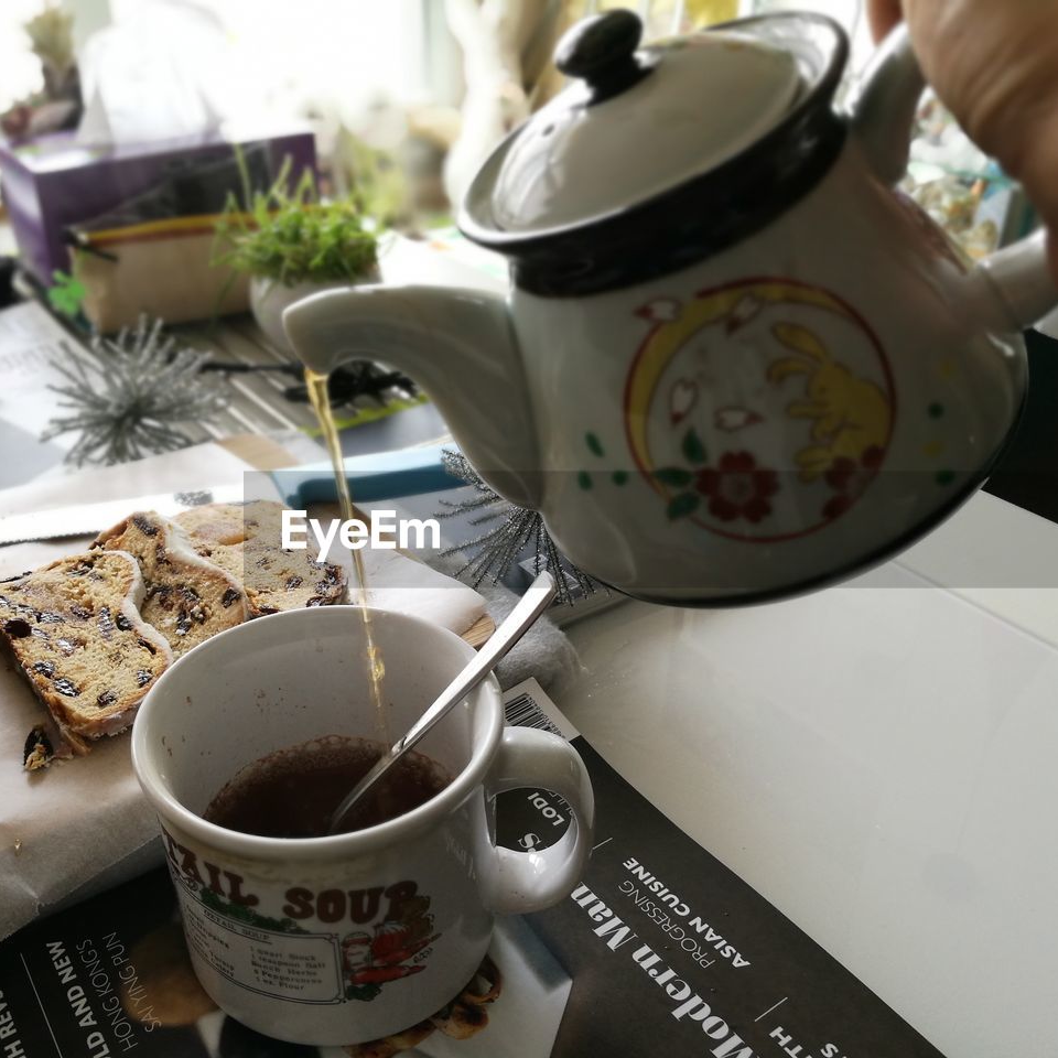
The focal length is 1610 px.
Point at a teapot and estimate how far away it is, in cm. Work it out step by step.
Pixel: (712, 315)
Opposite edges: (289, 309), (1023, 360)
Span in the image = √((1023 − 289)² + (360 − 309)²) = 736 px
True span ≈ 16.2 cm
Depth = focal length × true span ÷ span in the image = 1610 × 16.2 ÷ 736 = 35.4 cm
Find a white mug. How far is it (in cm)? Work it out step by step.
Pixel: (365, 882)
Opposite edges: (234, 628), (441, 1005)
Span in the image = √((441 − 234)² + (1005 − 628)²) = 430 px
True span ≈ 11.4 cm
Depth = focal length × true span ÷ span in the image = 1610 × 11.4 ÷ 430 = 42.7 cm
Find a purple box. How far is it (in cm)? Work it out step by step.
Pixel: (116, 180)
Opposite edges: (6, 205), (313, 142)
Span in the image = √((313 − 6)² + (205 − 142)²) = 313 px
True span ≈ 17.8 cm
Depth = focal length × true span ÷ span in the image = 1610 × 17.8 ÷ 313 = 91.6 cm
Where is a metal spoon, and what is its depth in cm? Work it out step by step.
Pixel: (459, 686)
Opposite edges: (328, 832), (551, 575)
Span in the image = √((551 − 328)² + (832 − 575)²) = 340 px
True span ≈ 9.3 cm
Depth = focal length × true span ÷ span in the image = 1610 × 9.3 ÷ 340 = 44.0 cm
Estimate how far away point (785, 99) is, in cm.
34.4
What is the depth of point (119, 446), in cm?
76.1
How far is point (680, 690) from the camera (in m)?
0.57
